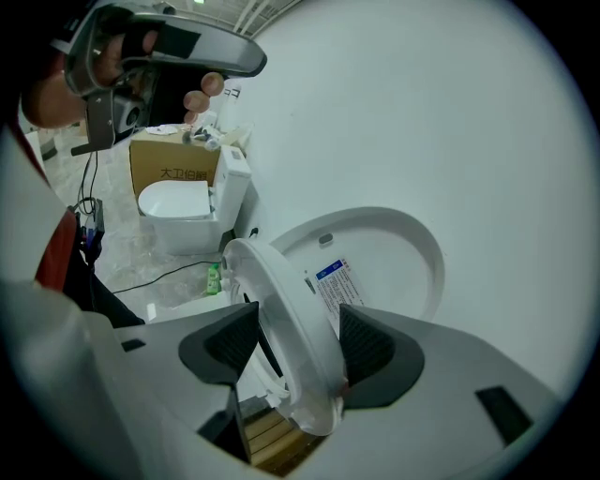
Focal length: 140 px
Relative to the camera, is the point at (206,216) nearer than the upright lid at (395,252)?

nope

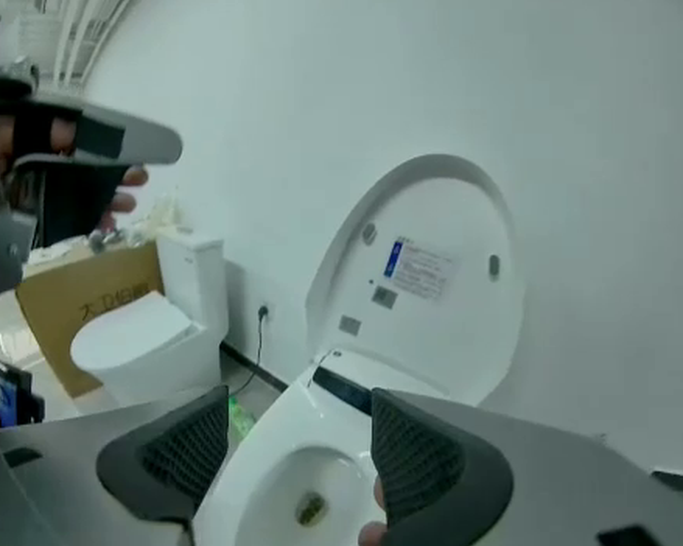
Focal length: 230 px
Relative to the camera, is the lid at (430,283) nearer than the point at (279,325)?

yep

